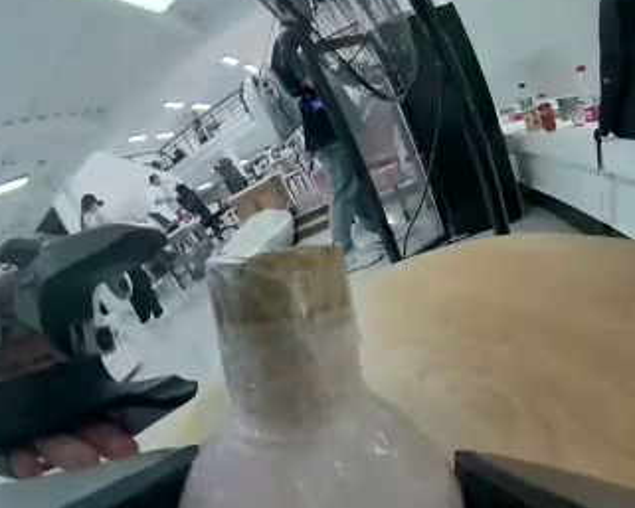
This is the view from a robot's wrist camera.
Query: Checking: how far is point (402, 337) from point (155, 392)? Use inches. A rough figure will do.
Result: About 7 in apart.
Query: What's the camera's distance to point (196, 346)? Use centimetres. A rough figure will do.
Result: I'd say 189 cm.
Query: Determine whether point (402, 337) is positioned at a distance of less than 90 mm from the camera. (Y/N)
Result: N
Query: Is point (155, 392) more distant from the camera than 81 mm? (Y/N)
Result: Y
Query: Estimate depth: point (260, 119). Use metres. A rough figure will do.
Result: Looks like 1.68 m.
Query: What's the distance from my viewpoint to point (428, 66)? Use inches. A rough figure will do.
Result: The camera is 49 in from point (428, 66).
